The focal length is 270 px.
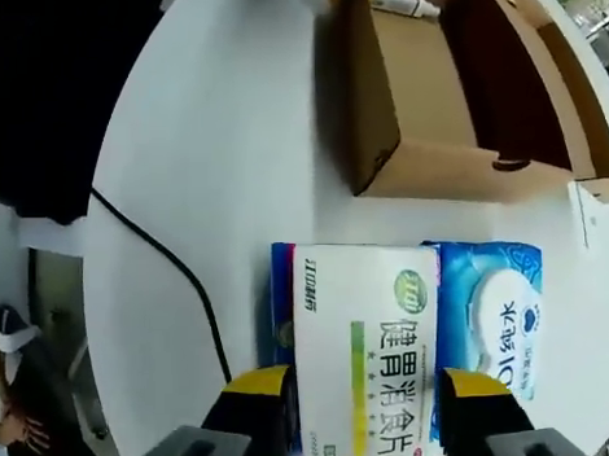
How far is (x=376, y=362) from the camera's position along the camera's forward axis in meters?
0.102

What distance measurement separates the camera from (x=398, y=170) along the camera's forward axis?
5.92 inches

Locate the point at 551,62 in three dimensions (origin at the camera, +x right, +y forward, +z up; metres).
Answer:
(0.289, 0.186, 0.223)

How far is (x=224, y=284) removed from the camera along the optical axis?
0.189 metres

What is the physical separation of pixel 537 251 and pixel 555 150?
0.086 meters

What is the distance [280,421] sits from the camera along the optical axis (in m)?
0.071

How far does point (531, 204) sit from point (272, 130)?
27.3cm

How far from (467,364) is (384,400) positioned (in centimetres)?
7.1

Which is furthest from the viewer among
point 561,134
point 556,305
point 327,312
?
point 556,305

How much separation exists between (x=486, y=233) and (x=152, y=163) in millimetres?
300

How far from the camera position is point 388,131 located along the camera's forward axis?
0.133 m

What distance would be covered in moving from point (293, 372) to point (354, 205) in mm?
135

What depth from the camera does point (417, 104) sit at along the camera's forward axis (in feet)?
0.744

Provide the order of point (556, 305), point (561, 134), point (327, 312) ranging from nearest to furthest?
point (327, 312) → point (561, 134) → point (556, 305)

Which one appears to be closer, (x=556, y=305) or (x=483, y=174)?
(x=483, y=174)

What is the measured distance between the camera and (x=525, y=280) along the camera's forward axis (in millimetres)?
134

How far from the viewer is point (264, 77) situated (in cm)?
22.4

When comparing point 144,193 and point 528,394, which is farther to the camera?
point 144,193

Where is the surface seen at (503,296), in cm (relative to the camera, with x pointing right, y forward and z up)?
(12.0, 13.1, -4.1)

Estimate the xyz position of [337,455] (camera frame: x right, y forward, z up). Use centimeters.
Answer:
(1.0, 9.3, -10.4)

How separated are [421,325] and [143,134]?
26.0 cm

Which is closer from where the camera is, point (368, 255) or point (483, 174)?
point (368, 255)

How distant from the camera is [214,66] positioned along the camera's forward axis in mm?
225
